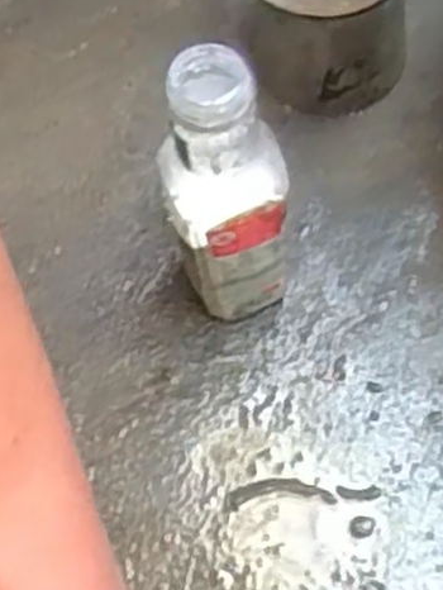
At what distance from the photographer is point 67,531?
0.959 feet

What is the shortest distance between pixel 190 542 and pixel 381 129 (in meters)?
0.288

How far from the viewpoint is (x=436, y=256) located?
60.0 cm

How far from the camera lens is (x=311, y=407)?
0.569 metres

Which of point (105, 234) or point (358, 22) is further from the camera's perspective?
point (105, 234)

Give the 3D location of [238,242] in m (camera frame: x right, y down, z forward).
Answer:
(0.009, -0.027, 0.501)

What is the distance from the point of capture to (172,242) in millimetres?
613

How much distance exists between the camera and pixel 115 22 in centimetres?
68.4

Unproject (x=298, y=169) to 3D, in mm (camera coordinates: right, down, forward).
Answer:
(51, -84, 639)

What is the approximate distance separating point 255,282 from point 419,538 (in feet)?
0.530

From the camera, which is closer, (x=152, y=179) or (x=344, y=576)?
(x=344, y=576)

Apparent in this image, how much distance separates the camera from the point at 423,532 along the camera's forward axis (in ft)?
1.763

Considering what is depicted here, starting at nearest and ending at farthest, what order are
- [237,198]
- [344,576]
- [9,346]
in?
[9,346] → [237,198] → [344,576]

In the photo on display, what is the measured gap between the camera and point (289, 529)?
53.9 cm

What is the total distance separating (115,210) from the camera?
625mm

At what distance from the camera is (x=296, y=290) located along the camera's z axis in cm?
59.6

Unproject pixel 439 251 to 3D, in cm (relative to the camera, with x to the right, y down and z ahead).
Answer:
(13.5, -2.7, 60.1)

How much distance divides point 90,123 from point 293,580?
32.4 centimetres

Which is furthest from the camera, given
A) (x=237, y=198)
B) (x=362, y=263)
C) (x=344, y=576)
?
(x=362, y=263)

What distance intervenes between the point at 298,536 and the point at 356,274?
0.518 ft

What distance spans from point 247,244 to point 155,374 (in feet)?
0.380
